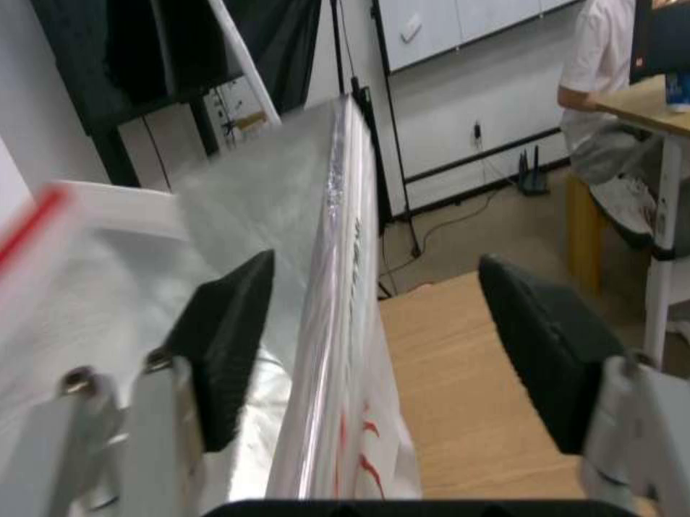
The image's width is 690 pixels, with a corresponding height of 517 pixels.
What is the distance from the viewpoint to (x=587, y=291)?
1626 mm

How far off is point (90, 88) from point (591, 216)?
6.045 ft

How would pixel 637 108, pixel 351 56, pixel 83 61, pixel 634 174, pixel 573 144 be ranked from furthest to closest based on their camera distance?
pixel 351 56 → pixel 573 144 → pixel 634 174 → pixel 637 108 → pixel 83 61

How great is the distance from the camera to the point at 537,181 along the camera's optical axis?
2559 mm

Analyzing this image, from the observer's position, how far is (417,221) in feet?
8.912

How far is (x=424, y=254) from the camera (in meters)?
2.347

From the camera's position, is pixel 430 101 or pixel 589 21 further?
pixel 430 101

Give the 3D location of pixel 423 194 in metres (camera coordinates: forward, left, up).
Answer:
(2.777, -0.621, 0.376)

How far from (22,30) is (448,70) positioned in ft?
7.614

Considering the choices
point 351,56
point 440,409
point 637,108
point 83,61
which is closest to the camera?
point 440,409

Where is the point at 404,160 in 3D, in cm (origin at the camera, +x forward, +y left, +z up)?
(267.3, -45.5, 56.0)

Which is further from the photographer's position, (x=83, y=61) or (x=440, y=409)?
(x=83, y=61)

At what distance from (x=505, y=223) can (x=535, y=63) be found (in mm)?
899

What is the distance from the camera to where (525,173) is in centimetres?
266.6

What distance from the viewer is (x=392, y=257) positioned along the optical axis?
242.3cm

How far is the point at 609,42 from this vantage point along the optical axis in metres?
1.310

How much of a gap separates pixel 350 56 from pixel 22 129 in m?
1.969

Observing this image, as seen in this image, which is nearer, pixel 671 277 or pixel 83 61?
pixel 83 61

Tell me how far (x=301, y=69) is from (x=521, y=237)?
1.655 metres

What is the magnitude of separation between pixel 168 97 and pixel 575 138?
1561 millimetres

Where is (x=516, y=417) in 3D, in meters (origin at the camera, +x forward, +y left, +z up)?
(0.430, -0.212, -0.147)

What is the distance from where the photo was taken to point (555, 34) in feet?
7.791

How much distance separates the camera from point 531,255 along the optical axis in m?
1.989
